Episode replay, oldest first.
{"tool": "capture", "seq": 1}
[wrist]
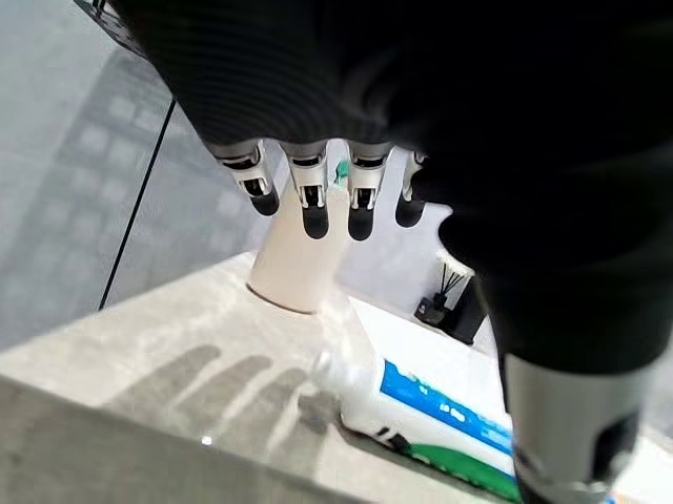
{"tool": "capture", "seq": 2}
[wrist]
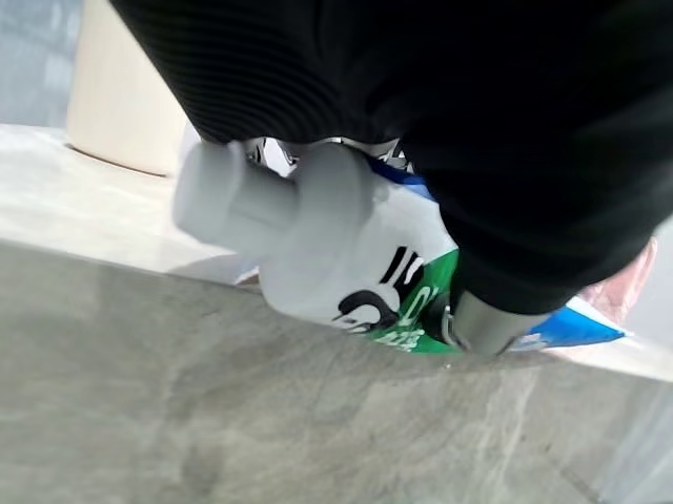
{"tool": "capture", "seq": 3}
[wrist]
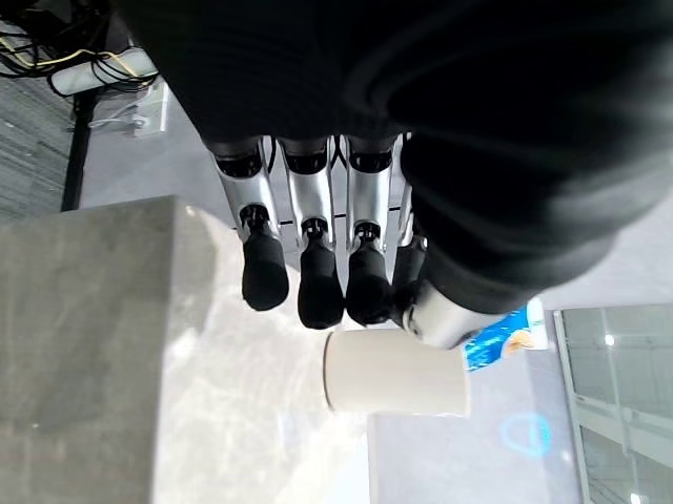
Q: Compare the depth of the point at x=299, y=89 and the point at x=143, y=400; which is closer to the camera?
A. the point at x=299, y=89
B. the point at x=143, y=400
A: A
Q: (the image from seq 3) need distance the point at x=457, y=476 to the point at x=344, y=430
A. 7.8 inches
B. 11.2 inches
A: B
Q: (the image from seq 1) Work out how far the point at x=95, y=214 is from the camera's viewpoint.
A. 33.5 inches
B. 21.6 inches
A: B
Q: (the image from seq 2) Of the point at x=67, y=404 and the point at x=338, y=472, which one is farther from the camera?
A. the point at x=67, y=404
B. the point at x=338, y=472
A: B
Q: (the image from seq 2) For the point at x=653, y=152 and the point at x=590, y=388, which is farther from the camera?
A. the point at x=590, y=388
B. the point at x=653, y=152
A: A
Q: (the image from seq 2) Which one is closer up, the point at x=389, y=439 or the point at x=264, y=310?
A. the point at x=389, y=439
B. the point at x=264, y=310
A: B
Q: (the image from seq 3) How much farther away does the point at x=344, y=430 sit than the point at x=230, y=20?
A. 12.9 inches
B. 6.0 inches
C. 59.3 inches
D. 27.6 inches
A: A
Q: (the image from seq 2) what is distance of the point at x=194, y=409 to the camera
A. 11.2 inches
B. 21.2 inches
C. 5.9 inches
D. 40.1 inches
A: C
